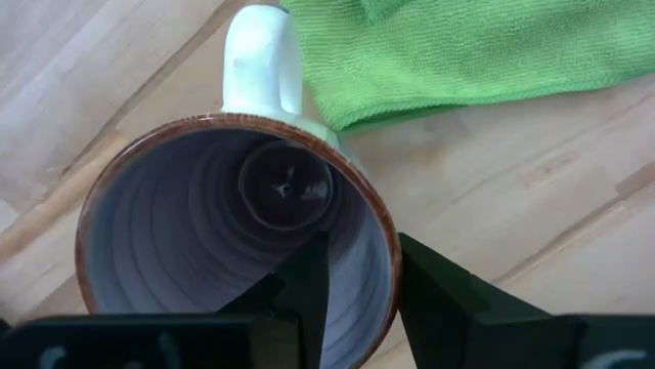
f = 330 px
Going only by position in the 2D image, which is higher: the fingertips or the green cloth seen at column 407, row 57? The green cloth seen at column 407, row 57
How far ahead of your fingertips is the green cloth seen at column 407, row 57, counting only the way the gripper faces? Roughly 2.9 inches
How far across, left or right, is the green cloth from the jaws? Right 1.0 inches
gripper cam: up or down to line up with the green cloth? Up
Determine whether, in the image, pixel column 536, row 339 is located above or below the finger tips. Below
